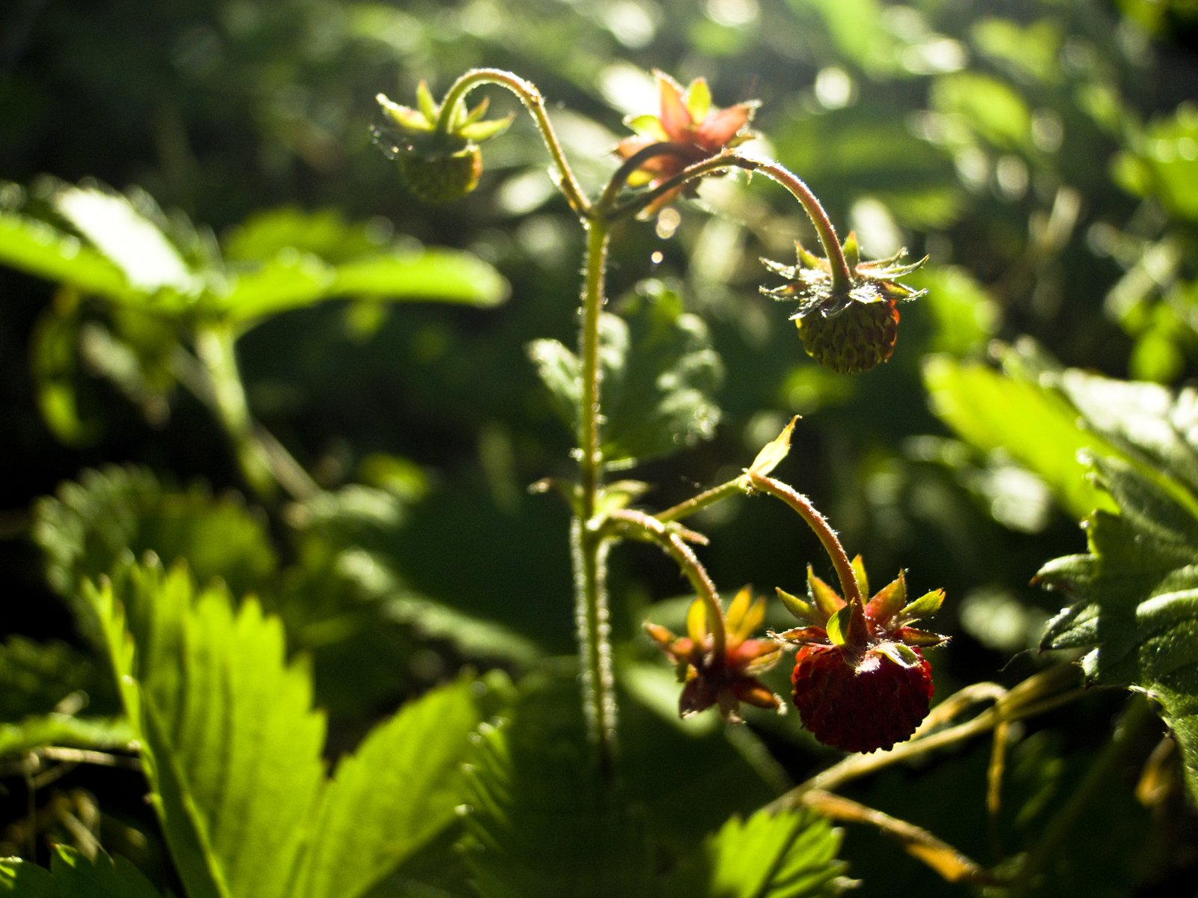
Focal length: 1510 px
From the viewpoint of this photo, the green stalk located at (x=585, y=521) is 0.149 m away.
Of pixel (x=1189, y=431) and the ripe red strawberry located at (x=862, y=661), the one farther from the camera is pixel (x=1189, y=431).
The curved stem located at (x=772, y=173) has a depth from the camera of 0.130 m.
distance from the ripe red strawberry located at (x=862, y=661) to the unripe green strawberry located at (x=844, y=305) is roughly 0.030 m
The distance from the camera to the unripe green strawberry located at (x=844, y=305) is 0.129 m.
